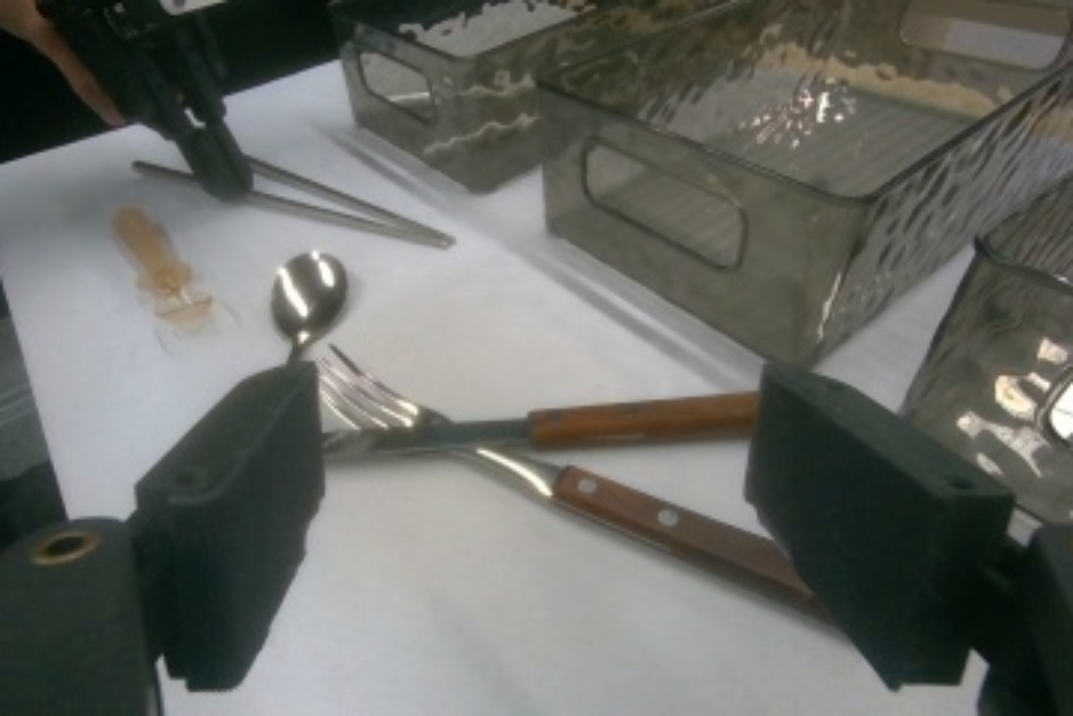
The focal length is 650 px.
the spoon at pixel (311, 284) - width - 0.041 m
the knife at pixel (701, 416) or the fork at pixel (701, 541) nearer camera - the fork
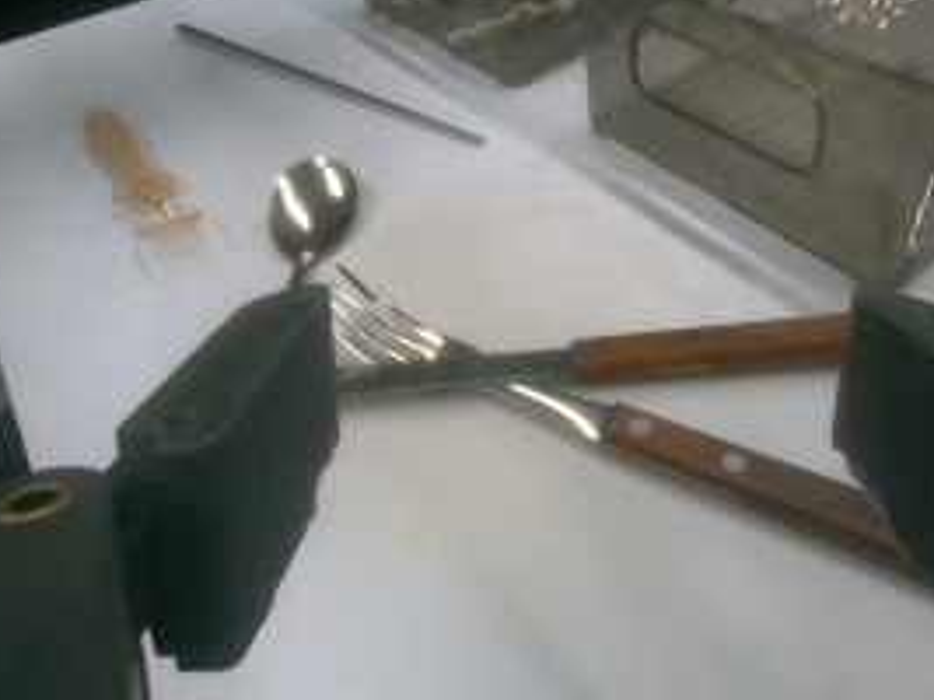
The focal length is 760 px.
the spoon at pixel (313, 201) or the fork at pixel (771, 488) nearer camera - the fork
